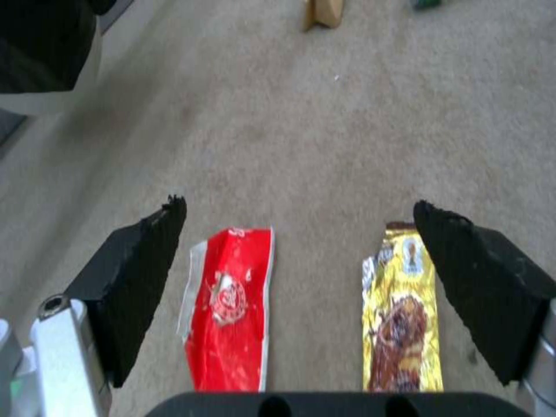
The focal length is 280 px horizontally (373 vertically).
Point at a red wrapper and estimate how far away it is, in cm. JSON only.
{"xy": [231, 307], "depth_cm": 30.4}
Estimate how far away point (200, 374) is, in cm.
28.3
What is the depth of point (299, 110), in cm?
47.1
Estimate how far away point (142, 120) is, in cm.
55.9
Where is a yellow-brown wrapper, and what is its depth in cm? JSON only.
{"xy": [402, 313], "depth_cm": 29.1}
